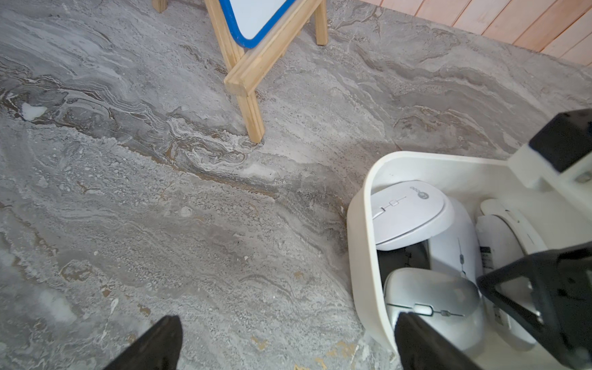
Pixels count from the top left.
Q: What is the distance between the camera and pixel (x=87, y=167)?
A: 206 millimeters.
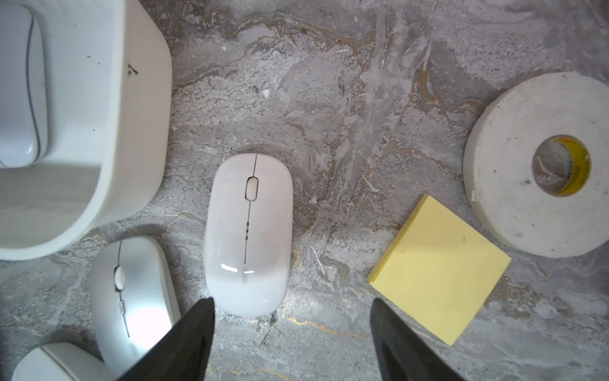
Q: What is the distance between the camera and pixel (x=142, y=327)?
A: 147 millimeters.
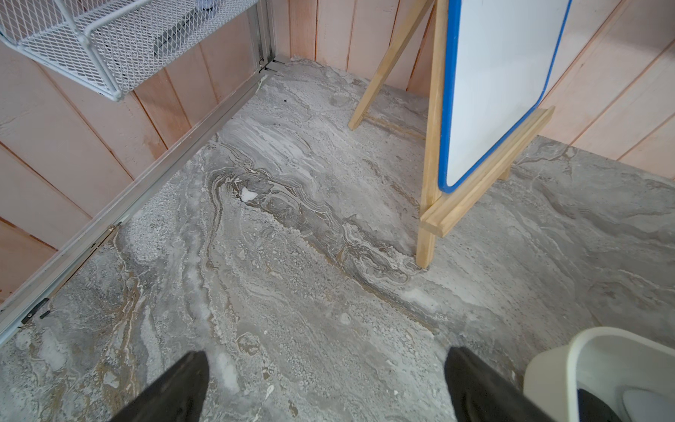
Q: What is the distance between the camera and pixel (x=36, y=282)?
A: 241 millimeters.
